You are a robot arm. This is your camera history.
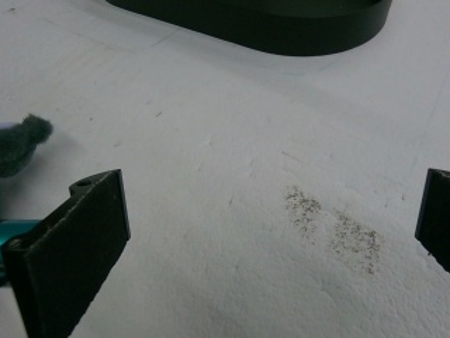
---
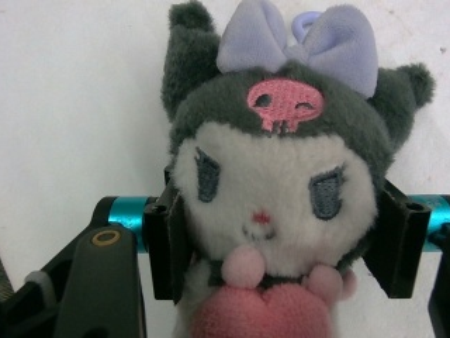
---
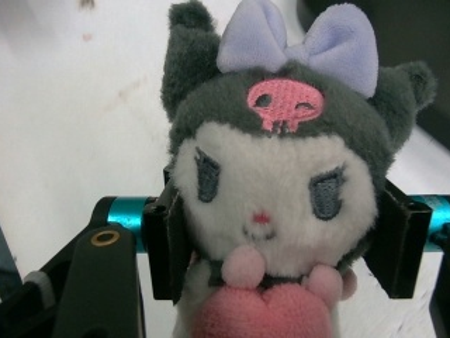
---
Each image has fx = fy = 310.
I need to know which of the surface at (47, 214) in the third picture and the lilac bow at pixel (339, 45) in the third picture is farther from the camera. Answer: My answer is the surface at (47, 214) in the third picture.
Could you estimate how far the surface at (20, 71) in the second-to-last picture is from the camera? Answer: The camera is 14.2 centimetres from the surface at (20, 71) in the second-to-last picture.
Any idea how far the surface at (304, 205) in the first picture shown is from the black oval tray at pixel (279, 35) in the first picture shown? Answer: Approximately 12.9 centimetres.
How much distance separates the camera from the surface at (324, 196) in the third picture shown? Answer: Close to 6.0 centimetres.
